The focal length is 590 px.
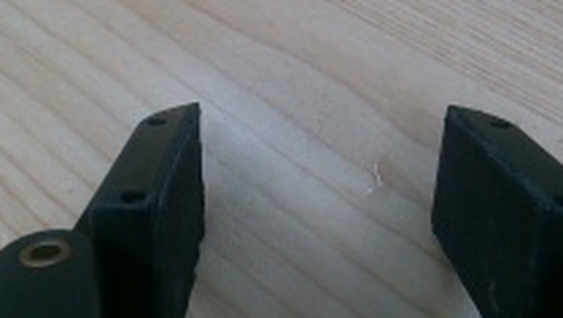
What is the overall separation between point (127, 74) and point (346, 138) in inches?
1.89

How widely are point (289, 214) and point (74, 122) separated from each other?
0.05m

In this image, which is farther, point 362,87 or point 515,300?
point 362,87

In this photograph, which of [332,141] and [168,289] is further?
[332,141]

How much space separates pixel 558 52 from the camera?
0.13 metres

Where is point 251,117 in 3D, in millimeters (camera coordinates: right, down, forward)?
(-6, -9, 120)

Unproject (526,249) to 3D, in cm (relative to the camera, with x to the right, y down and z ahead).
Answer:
(2.9, 1.1, 7.1)

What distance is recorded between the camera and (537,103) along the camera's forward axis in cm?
12.3

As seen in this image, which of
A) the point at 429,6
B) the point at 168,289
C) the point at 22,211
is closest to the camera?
the point at 168,289

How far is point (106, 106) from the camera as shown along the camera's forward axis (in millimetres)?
120

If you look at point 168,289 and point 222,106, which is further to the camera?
point 222,106

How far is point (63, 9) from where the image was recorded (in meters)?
0.13

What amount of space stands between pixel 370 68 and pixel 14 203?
0.252 ft

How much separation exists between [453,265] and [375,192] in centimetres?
2.0

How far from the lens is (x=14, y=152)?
115 millimetres

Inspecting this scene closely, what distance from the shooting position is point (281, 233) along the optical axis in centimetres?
11.0

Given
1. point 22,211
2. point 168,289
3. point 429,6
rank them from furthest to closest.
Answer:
point 429,6
point 22,211
point 168,289

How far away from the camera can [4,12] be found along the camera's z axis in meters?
0.13

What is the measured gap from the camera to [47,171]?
4.48 inches

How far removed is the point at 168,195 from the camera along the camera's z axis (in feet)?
0.23

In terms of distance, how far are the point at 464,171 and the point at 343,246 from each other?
31 millimetres

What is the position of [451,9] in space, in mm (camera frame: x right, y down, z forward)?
(38, -34, 133)

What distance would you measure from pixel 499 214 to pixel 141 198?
4.6 centimetres
